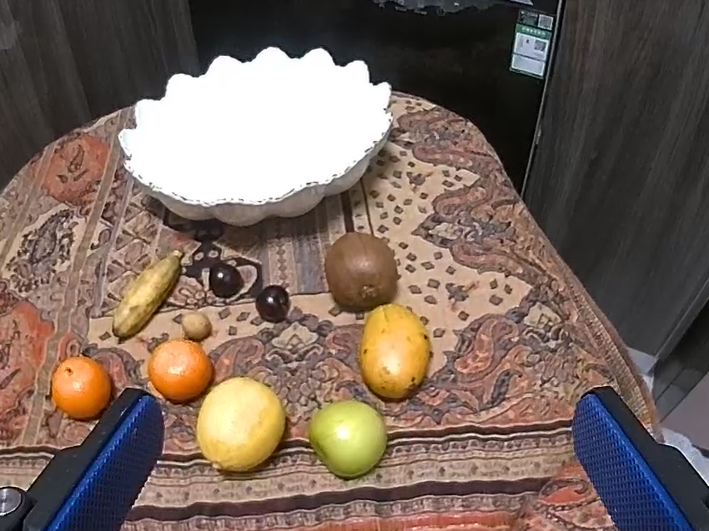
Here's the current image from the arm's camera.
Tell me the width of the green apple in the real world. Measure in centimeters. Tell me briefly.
Best guess: 4.6 centimeters.
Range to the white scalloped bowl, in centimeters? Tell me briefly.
Roughly 56.8 centimeters from the viewpoint.
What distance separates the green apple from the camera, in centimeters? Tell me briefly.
Somewhere near 29.3 centimeters.
